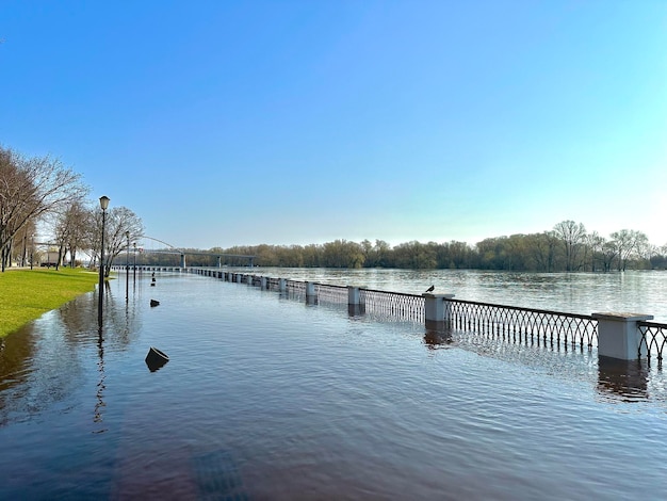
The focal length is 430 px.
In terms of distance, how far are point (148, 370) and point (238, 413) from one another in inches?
142

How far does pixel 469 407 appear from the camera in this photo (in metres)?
6.75

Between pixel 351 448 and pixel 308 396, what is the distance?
7.23 ft

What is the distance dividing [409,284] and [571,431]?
51295 millimetres

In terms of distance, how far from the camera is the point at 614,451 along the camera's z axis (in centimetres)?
525

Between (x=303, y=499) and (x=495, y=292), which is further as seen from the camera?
(x=495, y=292)

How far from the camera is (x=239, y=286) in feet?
150

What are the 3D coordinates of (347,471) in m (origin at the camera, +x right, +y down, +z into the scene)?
(0.16, 2.41, 4.66)

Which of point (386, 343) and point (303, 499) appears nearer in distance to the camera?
point (303, 499)

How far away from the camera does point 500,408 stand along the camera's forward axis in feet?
22.0

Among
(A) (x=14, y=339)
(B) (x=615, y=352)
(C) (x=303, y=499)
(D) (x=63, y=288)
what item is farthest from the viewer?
(D) (x=63, y=288)

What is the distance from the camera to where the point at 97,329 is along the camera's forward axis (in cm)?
1463

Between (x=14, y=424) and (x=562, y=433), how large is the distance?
747cm

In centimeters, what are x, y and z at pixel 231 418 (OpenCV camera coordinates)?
(-148, 244, 623)

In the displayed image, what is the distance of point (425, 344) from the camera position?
40.7 ft

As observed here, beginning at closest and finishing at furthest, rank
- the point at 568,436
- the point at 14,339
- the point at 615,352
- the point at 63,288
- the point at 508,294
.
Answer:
the point at 568,436 → the point at 615,352 → the point at 14,339 → the point at 63,288 → the point at 508,294

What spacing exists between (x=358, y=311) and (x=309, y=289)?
876 cm

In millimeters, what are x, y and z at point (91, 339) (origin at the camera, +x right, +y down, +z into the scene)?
(-7233, 2655, 12781)

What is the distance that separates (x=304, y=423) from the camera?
19.8 ft

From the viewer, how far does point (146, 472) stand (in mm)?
4582

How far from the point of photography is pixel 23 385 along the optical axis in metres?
7.82

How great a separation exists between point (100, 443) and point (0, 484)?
1076mm

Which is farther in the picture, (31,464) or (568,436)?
(568,436)
